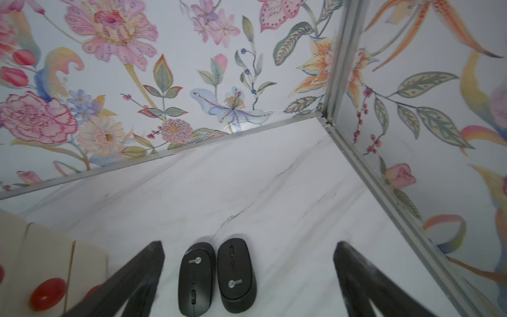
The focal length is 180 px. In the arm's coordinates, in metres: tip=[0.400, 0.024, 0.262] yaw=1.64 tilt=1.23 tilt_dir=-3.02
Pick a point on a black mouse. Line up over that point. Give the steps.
Black mouse: at (235, 270)
Going straight down, the gripper lands at: (271, 306)
Error right in the image ≈ -0.053 m
Error up in the image ≈ 0.040 m
Image right, in the arm's axes = (cos(yaw), sin(yaw)) = (cos(1.64), sin(1.64)) = (-0.069, 0.998)
Image up, in the arm's axes = (-sin(yaw), cos(yaw)) = (-0.998, -0.069)
Move = error right · image right + error up · image up = -0.053 · (-0.069, 0.998) + 0.040 · (-0.998, -0.069) = (-0.036, -0.056) m
New position = tip + move = (0.400, 0.024) + (-0.036, -0.056) = (0.364, -0.032) m
Length of the move = √((-0.036)² + (-0.056)²) = 0.067 m
Lined up before the move (within 0.02 m)? 0.067 ≥ 0.02, so no
